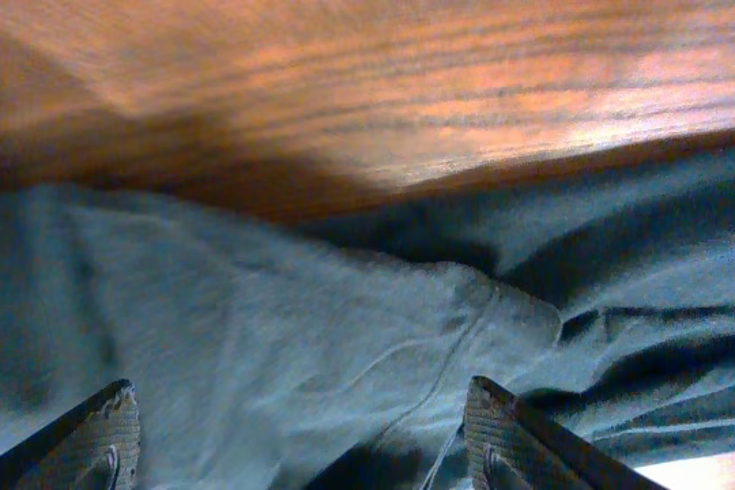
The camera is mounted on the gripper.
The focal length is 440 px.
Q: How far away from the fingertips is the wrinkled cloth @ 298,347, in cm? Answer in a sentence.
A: The wrinkled cloth @ 298,347 is located 7.5 centimetres from the end effector's fingertips.
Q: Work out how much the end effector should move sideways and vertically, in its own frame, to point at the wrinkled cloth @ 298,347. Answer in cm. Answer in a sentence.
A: To center the wrinkled cloth @ 298,347 on the tool axis, the gripper moves 0.2 centimetres to the left and 3.8 centimetres down.
